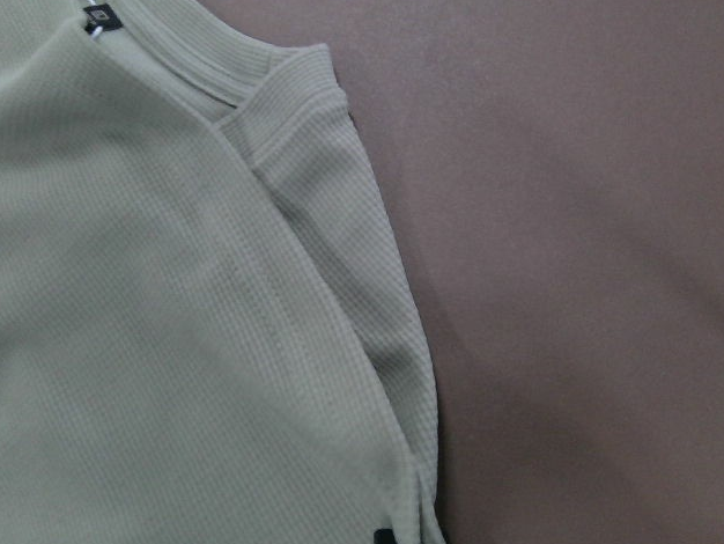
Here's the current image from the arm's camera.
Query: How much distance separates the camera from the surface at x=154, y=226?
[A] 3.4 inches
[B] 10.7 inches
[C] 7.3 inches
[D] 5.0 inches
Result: [C]
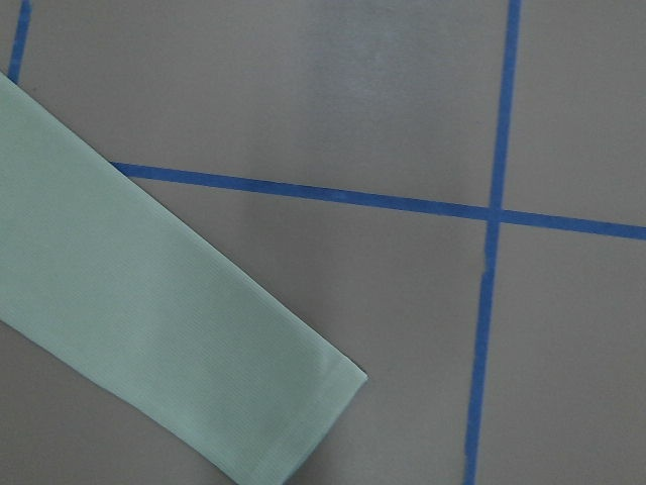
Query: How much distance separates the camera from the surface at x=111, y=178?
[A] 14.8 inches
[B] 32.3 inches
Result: [A]
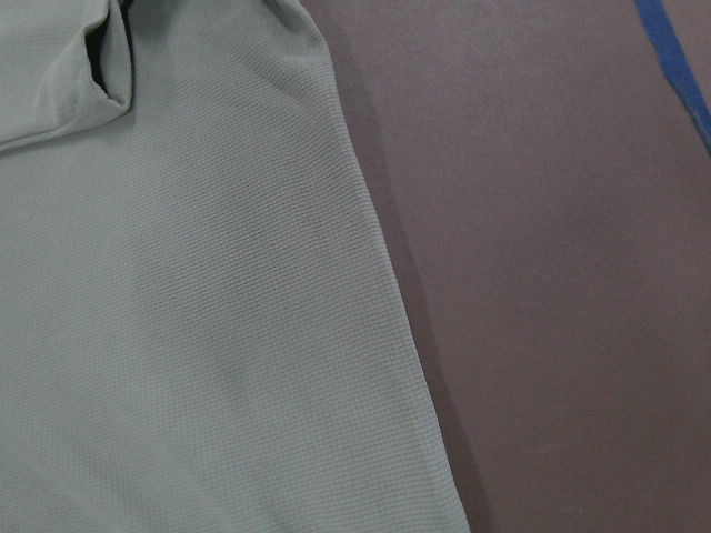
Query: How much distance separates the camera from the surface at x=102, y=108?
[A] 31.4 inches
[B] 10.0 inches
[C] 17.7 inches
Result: [B]
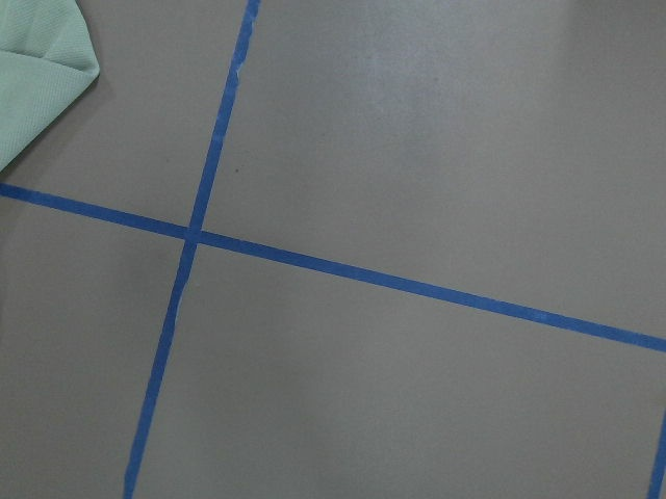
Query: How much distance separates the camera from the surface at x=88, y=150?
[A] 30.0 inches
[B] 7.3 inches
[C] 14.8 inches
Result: [C]
